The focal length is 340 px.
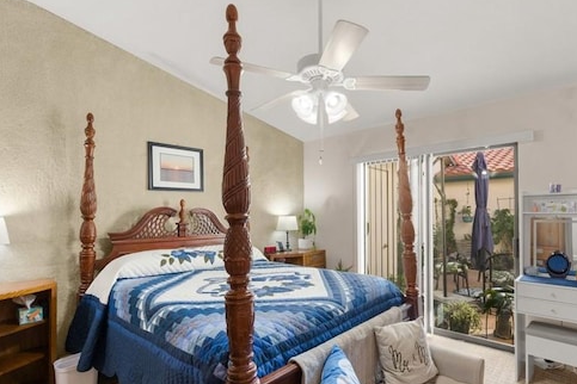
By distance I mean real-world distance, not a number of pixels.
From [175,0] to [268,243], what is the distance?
3.04 metres

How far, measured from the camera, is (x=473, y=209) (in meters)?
3.53

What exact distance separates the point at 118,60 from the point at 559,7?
12.2 ft

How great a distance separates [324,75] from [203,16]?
1.34m

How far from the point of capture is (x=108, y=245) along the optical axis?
3481mm

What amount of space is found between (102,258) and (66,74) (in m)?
1.69

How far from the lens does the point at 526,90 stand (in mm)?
2970

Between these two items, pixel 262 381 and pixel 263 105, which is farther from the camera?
pixel 263 105

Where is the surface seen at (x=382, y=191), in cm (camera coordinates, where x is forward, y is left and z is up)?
(441, -127, 0)

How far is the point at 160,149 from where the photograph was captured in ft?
12.7

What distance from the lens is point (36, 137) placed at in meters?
3.12

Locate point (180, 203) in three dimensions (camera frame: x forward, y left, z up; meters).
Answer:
(3.90, 1.16, -0.14)

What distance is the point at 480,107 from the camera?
3.32 metres

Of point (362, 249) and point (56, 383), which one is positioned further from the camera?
point (362, 249)

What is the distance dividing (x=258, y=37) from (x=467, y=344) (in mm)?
3667

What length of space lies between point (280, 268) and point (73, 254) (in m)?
1.87

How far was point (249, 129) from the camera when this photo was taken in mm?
4664

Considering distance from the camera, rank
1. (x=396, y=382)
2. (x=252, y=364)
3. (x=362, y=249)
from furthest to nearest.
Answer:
(x=362, y=249)
(x=396, y=382)
(x=252, y=364)

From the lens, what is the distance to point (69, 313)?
3.23 meters

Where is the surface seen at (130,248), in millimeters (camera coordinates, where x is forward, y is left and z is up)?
(3436, 1496, -559)

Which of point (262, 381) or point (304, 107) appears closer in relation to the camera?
point (262, 381)

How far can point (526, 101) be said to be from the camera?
3028 millimetres

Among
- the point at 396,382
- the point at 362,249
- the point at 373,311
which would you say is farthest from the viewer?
the point at 362,249
